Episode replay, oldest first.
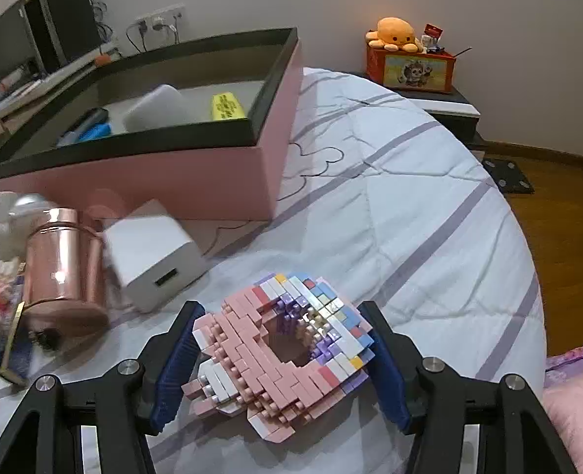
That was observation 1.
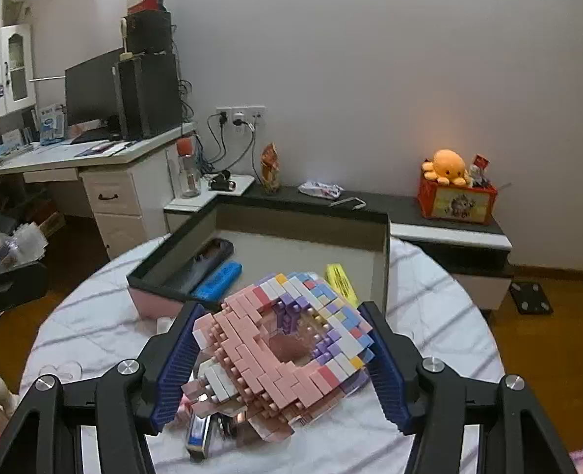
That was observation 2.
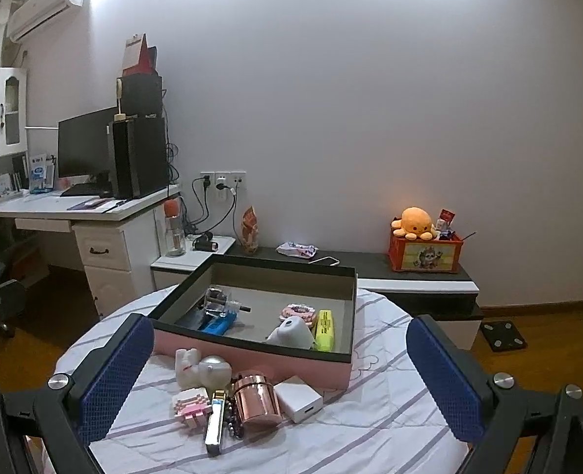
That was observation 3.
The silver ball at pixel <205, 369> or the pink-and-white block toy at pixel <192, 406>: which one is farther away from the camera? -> silver ball
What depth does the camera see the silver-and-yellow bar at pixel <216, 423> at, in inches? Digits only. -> 10.3
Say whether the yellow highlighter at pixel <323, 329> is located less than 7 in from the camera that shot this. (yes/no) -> No.
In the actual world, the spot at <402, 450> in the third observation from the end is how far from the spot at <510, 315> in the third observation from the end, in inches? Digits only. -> 3.0
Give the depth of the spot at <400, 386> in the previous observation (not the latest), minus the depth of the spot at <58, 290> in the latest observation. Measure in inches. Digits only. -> -64.6
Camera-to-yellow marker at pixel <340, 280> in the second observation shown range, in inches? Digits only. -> 14.1
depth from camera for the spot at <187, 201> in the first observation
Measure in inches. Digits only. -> 6.0
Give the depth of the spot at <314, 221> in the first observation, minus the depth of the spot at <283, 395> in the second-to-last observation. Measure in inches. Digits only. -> 3.1
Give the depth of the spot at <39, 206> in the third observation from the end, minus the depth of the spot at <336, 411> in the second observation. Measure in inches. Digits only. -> -3.4
